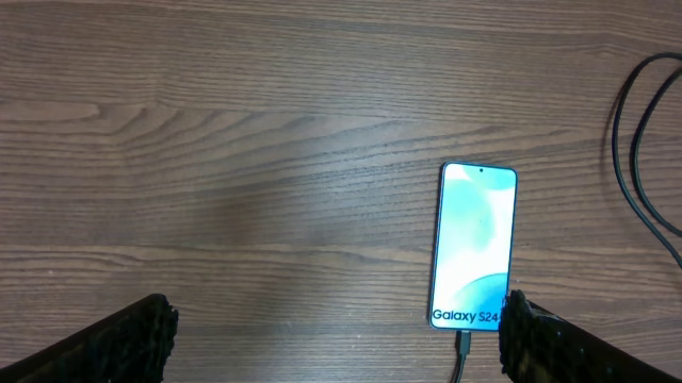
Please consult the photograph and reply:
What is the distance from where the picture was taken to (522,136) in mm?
345

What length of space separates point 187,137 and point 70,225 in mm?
125

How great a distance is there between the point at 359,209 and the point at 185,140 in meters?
0.169

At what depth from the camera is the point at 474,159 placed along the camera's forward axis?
339 millimetres

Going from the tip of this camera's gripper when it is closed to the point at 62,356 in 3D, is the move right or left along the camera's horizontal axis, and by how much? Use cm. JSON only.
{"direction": "left", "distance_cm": 4.9}

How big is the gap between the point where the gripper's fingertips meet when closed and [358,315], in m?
0.245

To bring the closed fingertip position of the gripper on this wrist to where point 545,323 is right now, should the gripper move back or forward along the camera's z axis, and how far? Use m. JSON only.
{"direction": "back", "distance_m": 0.018}

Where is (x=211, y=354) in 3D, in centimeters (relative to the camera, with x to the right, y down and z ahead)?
(-11.8, 14.7, 31.0)

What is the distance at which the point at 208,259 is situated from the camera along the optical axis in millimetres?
311

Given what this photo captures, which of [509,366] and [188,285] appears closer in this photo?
[509,366]

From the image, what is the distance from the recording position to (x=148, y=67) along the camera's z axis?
30.7 cm

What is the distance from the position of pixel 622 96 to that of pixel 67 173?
536mm

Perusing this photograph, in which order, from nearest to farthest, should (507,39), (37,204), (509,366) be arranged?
(509,366)
(37,204)
(507,39)

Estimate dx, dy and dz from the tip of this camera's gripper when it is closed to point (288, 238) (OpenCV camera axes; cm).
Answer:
(-4.9, 0.9, 22.4)

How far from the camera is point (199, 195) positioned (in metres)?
0.310

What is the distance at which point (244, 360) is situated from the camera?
1.029 ft

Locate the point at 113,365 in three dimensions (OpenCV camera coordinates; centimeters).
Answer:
(-4.8, 3.7, 7.2)

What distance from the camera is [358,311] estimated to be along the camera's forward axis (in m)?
0.325

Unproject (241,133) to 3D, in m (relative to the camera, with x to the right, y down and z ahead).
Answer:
(-0.092, -0.054, 0.315)

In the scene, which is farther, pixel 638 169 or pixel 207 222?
pixel 638 169

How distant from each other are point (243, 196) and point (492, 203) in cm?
23.5

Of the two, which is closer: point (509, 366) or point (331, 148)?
point (509, 366)

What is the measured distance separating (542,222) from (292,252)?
0.823 feet

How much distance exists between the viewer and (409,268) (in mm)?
331

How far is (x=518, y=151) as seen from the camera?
1.130 ft

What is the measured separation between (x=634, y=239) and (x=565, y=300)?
0.100 metres

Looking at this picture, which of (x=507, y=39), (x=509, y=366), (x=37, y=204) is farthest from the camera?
(x=507, y=39)
